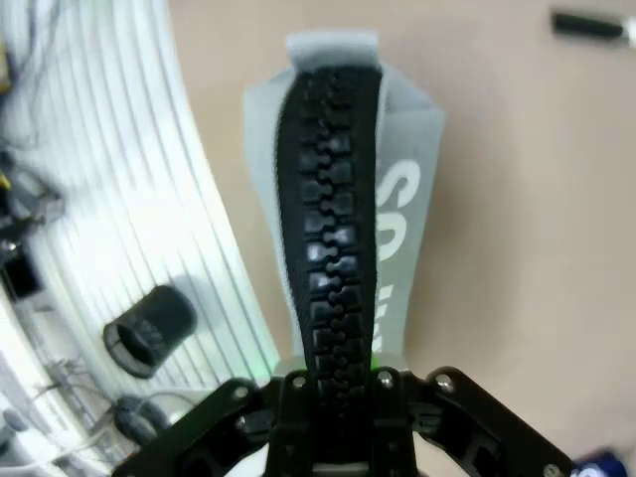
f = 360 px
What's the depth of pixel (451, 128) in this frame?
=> 17.9 centimeters
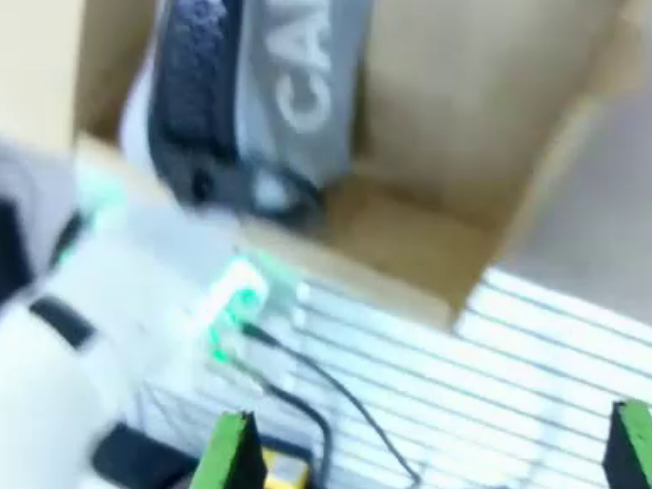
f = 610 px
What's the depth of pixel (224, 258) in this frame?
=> 52.5 centimeters
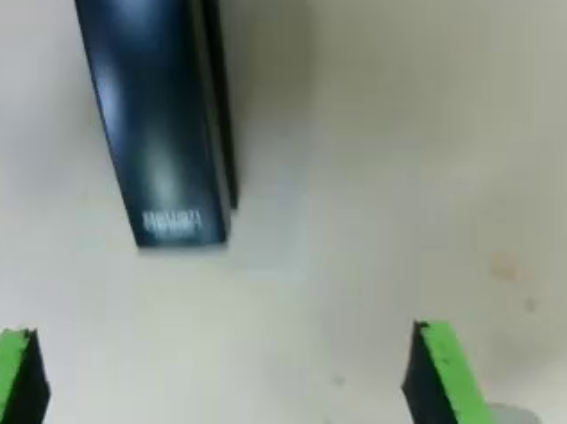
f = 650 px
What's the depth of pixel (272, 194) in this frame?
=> 21.8 centimeters
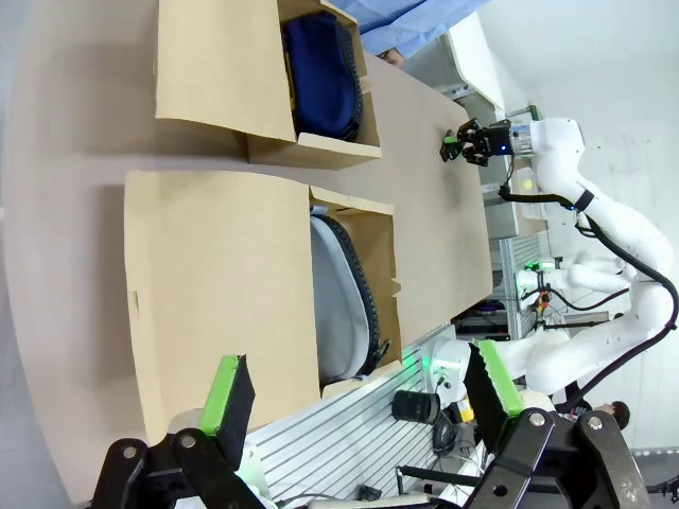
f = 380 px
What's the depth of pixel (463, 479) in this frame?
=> 65.0 centimeters
